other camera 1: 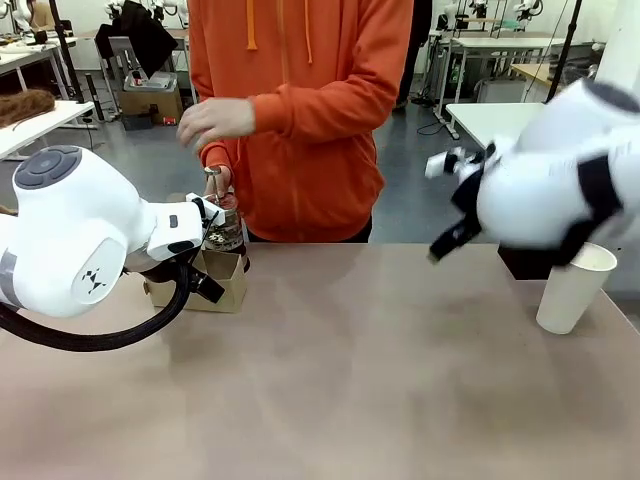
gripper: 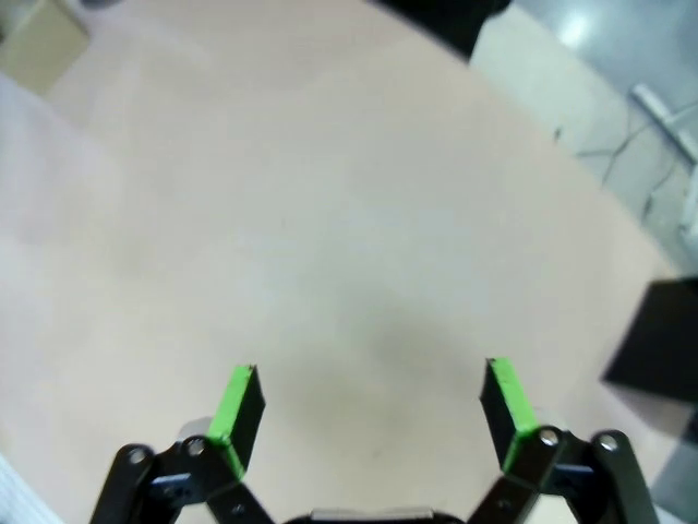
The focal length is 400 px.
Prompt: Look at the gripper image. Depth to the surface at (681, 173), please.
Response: about 1.234 m

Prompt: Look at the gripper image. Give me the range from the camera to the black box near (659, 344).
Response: about 0.258 m

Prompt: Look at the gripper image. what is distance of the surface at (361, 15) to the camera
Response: about 0.314 m

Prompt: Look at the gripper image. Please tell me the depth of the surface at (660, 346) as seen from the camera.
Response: about 0.256 m

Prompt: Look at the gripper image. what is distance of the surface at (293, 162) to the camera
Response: about 0.305 m

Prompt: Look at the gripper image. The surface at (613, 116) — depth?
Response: about 1.235 m

